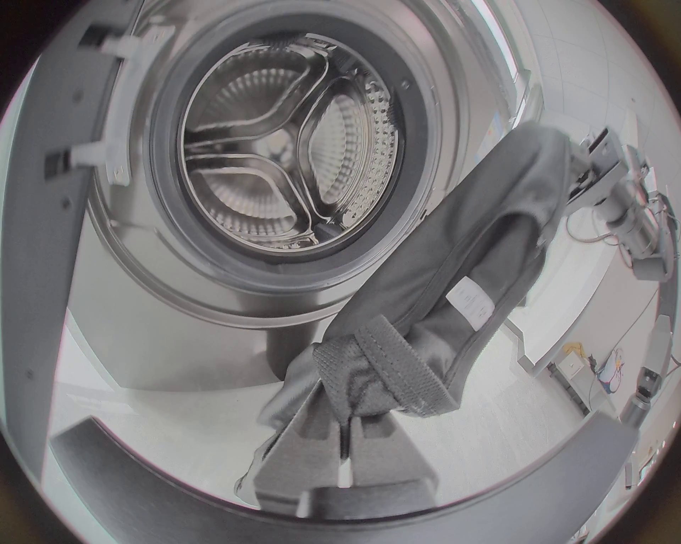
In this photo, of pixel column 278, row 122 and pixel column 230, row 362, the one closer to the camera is pixel column 230, row 362.
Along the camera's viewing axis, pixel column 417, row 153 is 22.0cm out.
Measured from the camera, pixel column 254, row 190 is 40.2cm away.
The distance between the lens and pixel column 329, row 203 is 52.8cm.
